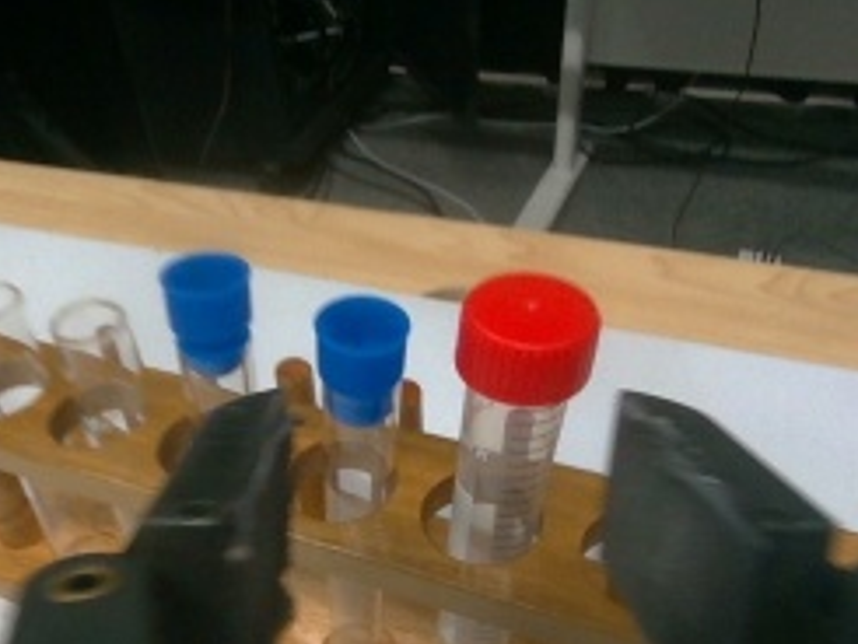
1. Which side of the blue-capped tube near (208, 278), right or left from the camera's view, is farther from the red cap near (530, 316) for a hand to reach in?
left
2. Suppose the red cap near (530, 316) gets carried past the blue-capped tube to its far side. Would it go right or left across the image?
left
